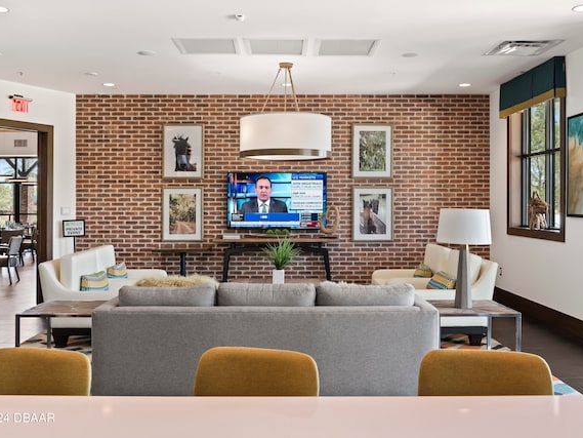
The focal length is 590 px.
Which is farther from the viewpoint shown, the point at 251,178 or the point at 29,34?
the point at 251,178

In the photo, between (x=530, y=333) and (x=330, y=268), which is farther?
(x=330, y=268)

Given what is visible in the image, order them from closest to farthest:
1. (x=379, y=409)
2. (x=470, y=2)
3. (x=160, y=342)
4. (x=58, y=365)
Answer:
(x=379, y=409)
(x=58, y=365)
(x=160, y=342)
(x=470, y=2)

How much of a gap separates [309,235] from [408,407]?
270 inches

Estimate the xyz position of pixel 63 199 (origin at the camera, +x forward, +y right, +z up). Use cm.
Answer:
(838, -320, 27)

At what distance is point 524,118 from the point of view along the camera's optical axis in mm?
7628

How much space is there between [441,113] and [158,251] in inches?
177

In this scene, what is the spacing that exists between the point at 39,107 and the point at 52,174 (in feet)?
3.01

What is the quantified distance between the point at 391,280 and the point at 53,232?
15.4 feet

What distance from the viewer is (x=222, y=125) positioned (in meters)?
8.51

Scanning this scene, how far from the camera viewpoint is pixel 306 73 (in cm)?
708

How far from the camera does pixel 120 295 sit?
12.8 ft

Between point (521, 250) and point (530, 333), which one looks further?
point (521, 250)

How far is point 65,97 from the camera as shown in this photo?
836cm

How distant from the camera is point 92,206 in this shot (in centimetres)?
857

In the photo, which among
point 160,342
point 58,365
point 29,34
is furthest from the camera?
point 29,34

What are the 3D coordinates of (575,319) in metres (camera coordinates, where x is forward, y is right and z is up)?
(6.00, 2.89, -1.02)

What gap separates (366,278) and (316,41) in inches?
155

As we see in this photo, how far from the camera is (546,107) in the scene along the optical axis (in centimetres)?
699

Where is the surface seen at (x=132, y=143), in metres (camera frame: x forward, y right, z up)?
(8.53, -2.27, 1.09)

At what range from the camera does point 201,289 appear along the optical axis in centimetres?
386

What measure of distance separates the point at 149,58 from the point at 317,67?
1.86 m

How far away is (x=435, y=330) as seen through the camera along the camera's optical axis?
375 centimetres
